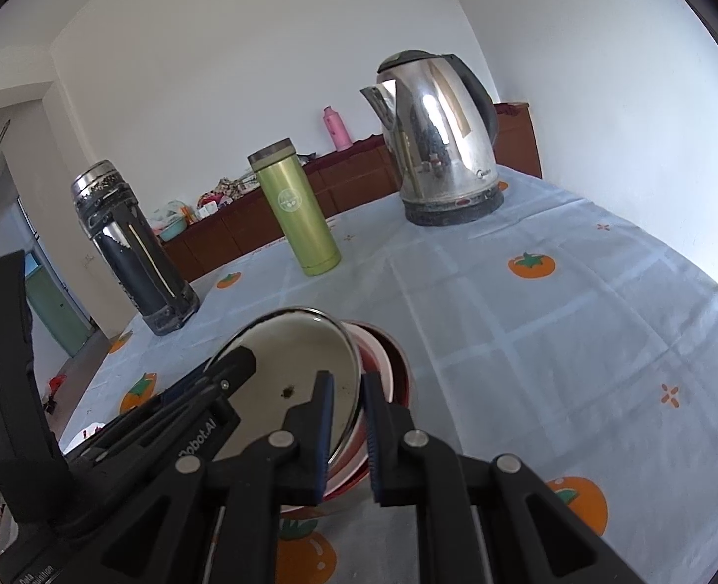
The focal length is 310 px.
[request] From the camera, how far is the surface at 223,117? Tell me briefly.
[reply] Looks like 1977mm.
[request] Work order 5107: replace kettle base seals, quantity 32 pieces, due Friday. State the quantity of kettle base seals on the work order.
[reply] 32 pieces
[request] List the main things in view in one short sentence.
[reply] A metal kettle, a green flask, a dark flask, a pink bottle and some stacked bowls are in view, along with a black gripper.
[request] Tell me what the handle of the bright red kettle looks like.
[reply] The kettle is silver; its handle is black.
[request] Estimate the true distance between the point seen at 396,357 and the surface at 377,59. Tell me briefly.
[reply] Roughly 2477mm in a straight line.
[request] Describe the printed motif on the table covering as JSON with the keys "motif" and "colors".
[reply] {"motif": "round fruit with leaves", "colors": ["orange", "green"]}
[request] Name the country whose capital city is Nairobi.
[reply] Kenya
